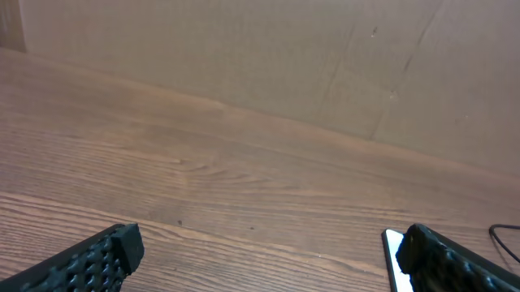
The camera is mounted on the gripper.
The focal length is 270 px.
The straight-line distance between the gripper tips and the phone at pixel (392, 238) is thirty-two centimetres.
